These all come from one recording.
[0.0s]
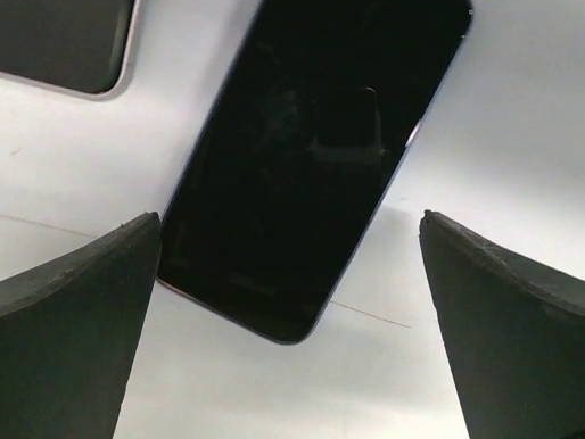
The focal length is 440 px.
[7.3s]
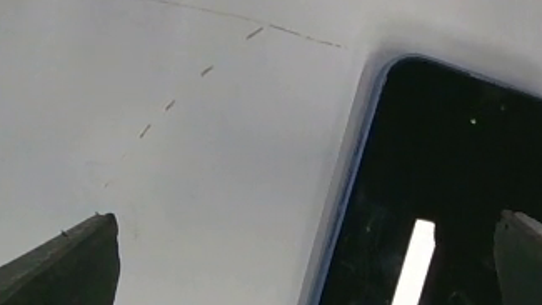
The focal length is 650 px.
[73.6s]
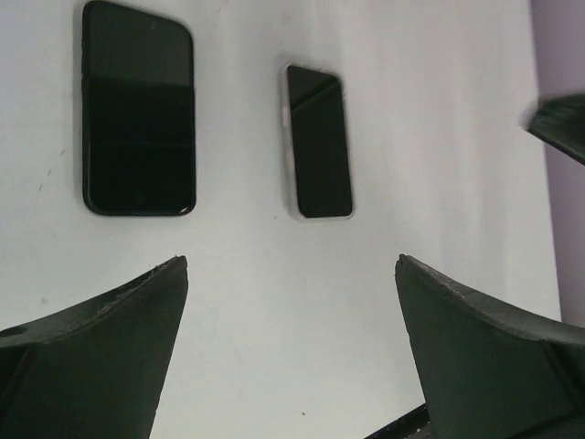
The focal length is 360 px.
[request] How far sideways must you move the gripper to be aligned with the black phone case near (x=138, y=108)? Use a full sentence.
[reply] Compared with the fingertips, the black phone case near (x=138, y=108) sits off to the side by 10.7 centimeters to the left.
